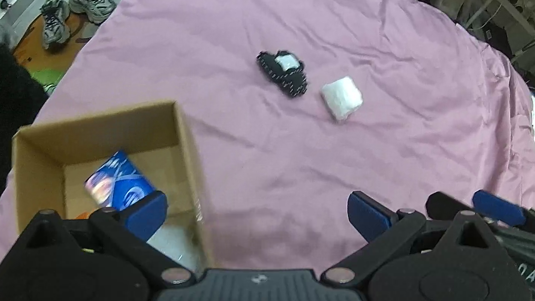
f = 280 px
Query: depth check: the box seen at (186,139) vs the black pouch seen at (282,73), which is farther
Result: I think the black pouch.
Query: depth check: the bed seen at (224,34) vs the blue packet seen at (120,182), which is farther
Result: I think the bed.
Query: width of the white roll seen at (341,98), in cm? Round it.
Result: I'd estimate 4cm.
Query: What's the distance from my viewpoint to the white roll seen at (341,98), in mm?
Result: Around 319mm.
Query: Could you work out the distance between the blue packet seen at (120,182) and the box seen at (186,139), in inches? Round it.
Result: It comes to 4in.
